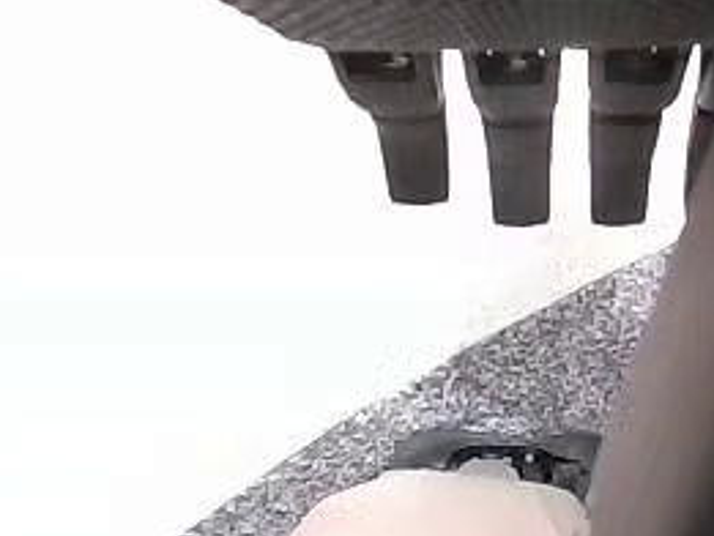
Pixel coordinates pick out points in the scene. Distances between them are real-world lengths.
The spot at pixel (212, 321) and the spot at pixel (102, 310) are 65mm apart.
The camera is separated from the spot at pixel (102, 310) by 567mm.
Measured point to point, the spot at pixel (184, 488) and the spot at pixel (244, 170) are 195mm apart.
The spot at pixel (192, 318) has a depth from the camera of 554mm.
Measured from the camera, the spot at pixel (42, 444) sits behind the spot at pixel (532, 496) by 256mm.
